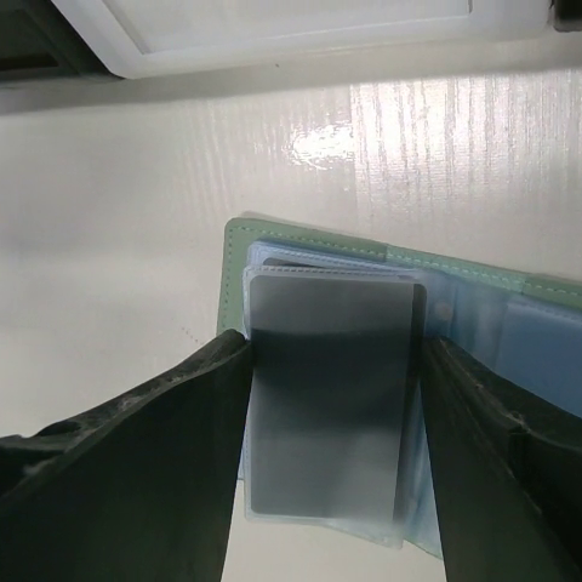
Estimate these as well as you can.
Query: Can you tell me the distance from the gripper's fingers to the grey card at (330, 412)? Give it in mm. Roughly is fine.
Result: 22 millimeters.
